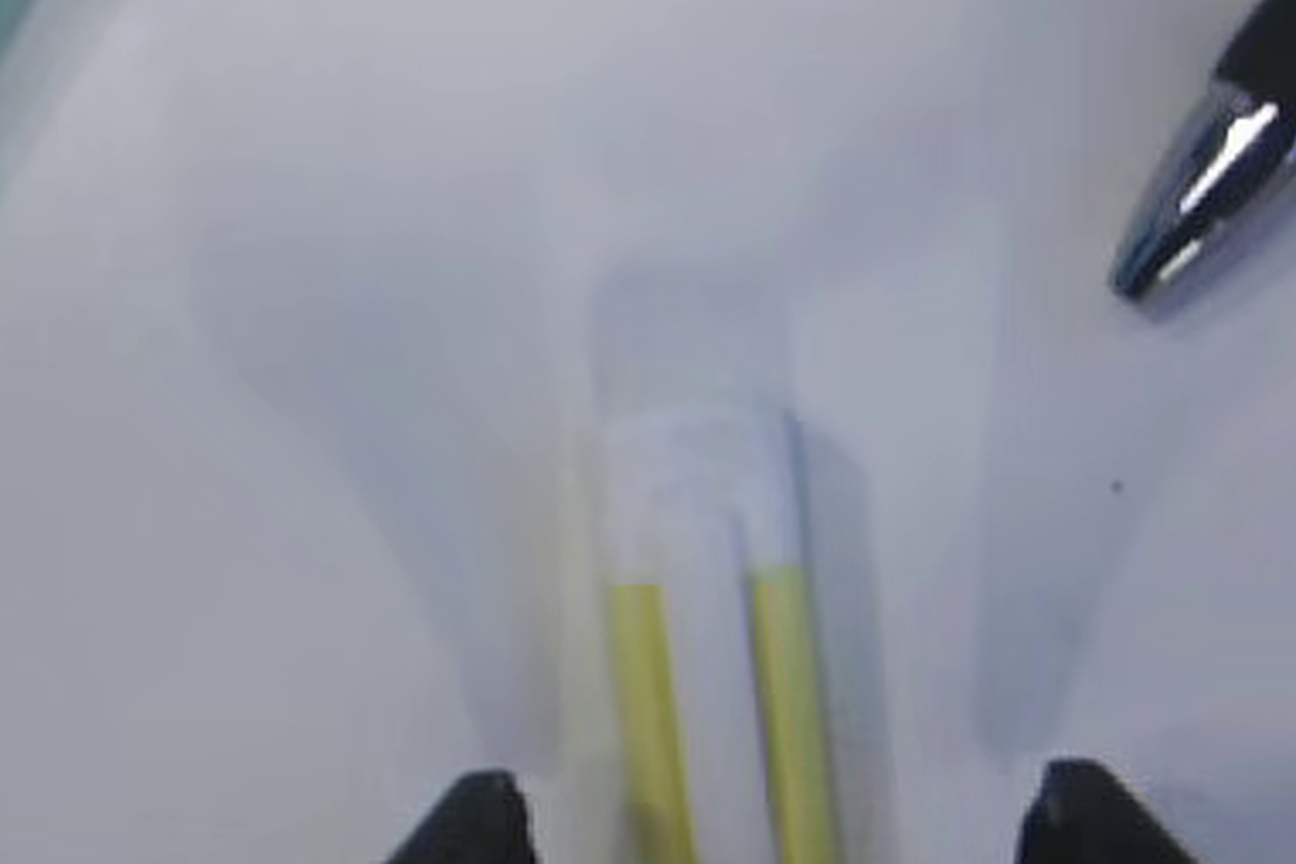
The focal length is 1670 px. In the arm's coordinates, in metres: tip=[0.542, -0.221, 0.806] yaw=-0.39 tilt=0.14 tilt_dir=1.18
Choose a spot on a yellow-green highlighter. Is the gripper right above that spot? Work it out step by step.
Yellow-green highlighter: pixel (712, 613)
Going straight down, the gripper lands at: (765, 806)
Error right in the picture ≈ -0.004 m
Error up in the picture ≈ 0.015 m
Picture right, in the arm's axes = (cos(yaw), sin(yaw)) = (cos(-0.39), sin(-0.39)) = (0.925, -0.380)
Picture up, in the arm's axes = (-sin(yaw), cos(yaw)) = (0.380, 0.925)
Move = error right · picture right + error up · picture up = -0.004 · (0.925, -0.380) + 0.015 · (0.380, 0.925) = (0.002, 0.015) m
New position = tip + move = (0.542, -0.221) + (0.002, 0.015) = (0.544, -0.206) m
Length of the move = √(0.002² + 0.015²) = 0.015 m
Lined up (within 0.02 m)? 0.015 < 0.02, so yes
